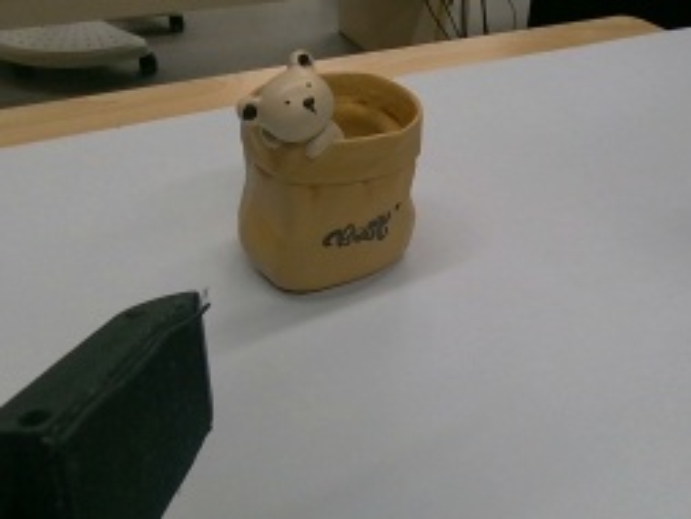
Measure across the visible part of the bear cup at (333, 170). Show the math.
True size ~ 7.1 cm
Edge pixels: (247, 170), (413, 170)
Size in the image = 413 - 247 = 166 px
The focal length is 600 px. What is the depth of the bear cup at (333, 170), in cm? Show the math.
Distance = focal length * true size / size in the image = 600 * 7.1 / 166 = 25.7 cm
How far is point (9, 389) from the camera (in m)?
0.226
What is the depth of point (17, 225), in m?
0.297
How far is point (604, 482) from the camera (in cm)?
21.6
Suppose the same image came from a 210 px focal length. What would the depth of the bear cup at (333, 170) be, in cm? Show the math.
Distance = focal length * true size / size in the image = 210 * 7.1 / 166 = 9.0 cm
